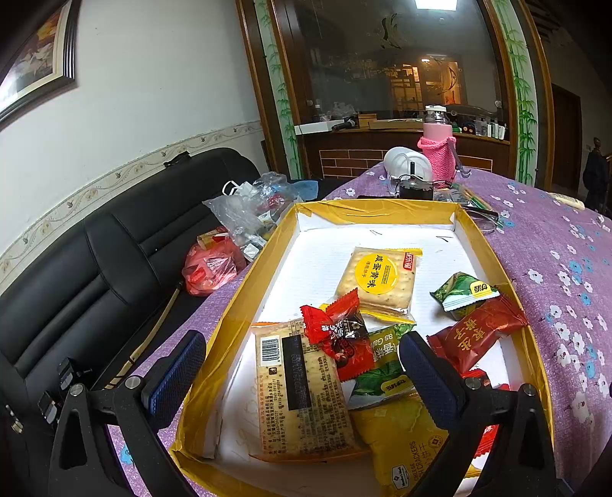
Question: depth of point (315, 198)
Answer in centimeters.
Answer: around 114.4 centimeters

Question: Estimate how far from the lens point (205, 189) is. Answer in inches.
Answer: around 42.3 inches

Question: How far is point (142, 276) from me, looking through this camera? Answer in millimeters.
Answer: around 775 millimeters

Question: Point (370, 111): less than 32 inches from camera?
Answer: nope

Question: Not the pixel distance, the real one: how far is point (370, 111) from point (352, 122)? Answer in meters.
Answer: around 0.141 meters

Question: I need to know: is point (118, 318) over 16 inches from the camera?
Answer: yep

